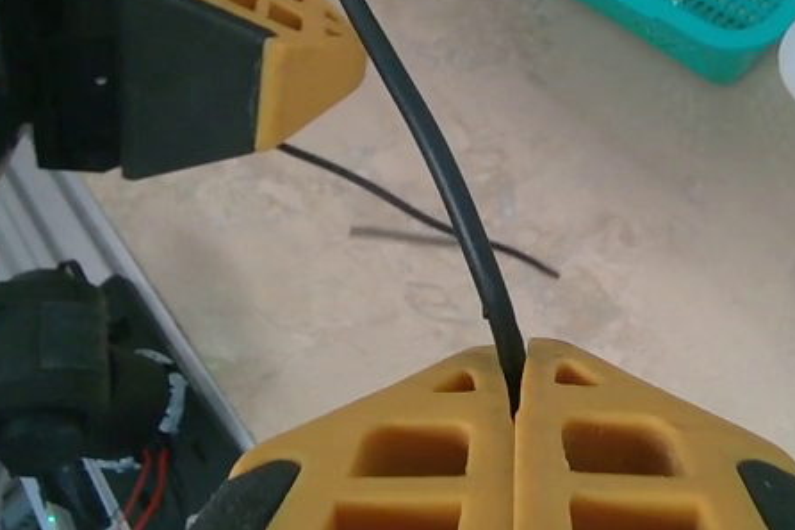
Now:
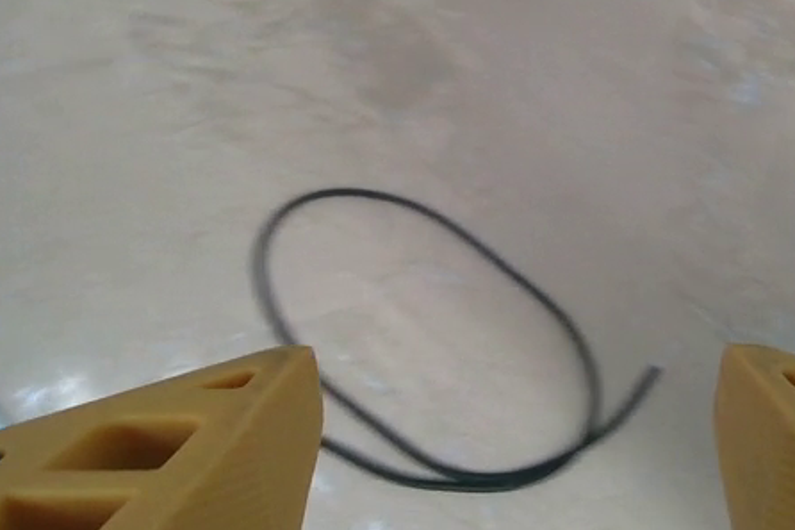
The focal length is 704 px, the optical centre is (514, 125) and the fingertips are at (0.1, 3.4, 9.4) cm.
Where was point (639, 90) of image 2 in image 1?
[767, 317]
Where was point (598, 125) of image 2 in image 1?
[735, 349]
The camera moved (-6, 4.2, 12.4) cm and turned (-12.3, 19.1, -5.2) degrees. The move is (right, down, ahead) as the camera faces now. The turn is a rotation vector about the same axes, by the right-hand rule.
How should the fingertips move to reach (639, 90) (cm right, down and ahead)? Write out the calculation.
In image 1: (767, 317)
Lens distortion: small
Without the rotation = (767, 317) rotated by (12.3, -19.1, 5.2) degrees = (508, 164)
Shift in x = 508 - 639 = -131 px
Pixels from centre = 508 - 514 = -6 px
Depth = (focal length · move right - pixels from centre · move ahead) / shift = (704 · (-6) - (-6) · 12.4) / (-131) = (-4224 - (-74.4)) / (-131) = -4149.6 / (-131) = 31.7 cm
Right of the camera = (x - centre x) · depth / focal length = (639 - 514) · 31.7 / 704 = 5.6 cm
Down from the camera = (y - centre y) · depth / focal length = (90 - 125) · 31.7 / 704 = -1.6 cm
Offset = (right, down, depth) - fingertips = (5.6, -1.6, 31.7) - (0.1, 3.4, 9.4) = (5.5, -5.0, 22.3) cm
Between the fingers? no
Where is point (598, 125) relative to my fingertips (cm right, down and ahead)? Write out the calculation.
In image 1: (735, 349)
Lens distortion: small
Without the rotation = (735, 349) rotated by (12.3, -19.1, 5.2) degrees = (476, 191)
Shift in x = 476 - 598 = -122 px
Pixels from centre = 476 - 514 = -38 px
Depth = (focal length · move right - pixels from centre · move ahead) / shift = (704 · (-6) - (-38) · 12.4) / (-122) = (-4224 - (-471.2)) / (-122) = -3752.8 / (-122) = 30.8 cm
Right of the camera = (x - centre x) · depth / focal length = (598 - 514) · 30.8 / 704 = 3.7 cm
Down from the camera = (y - centre y) · depth / focal length = (125 - 125) · 30.8 / 704 = 0.0 cm
Offset = (right, down, depth) - fingertips = (3.7, 0.0, 30.8) - (0.1, 3.4, 9.4) = (3.6, -3.4, 21.4) cm
Between the fingers? no
